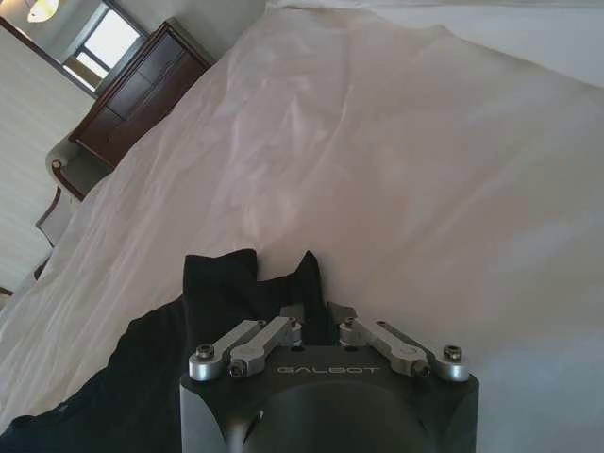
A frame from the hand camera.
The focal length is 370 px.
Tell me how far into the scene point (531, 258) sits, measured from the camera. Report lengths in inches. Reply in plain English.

Point (531, 258) appears at a camera distance of 6.1 in.

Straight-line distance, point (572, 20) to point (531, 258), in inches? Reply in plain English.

The 3D distance between point (572, 20) and point (531, 258) comes to 4.3 in.

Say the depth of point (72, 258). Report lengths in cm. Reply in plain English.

The z-distance from the camera to point (72, 258) is 98.8 cm.

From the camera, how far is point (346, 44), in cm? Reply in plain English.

The range from the camera to point (346, 44) is 53.6 cm.

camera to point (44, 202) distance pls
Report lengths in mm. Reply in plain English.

The z-distance from the camera to point (44, 202) is 3415 mm.

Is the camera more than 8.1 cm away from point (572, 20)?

Yes.

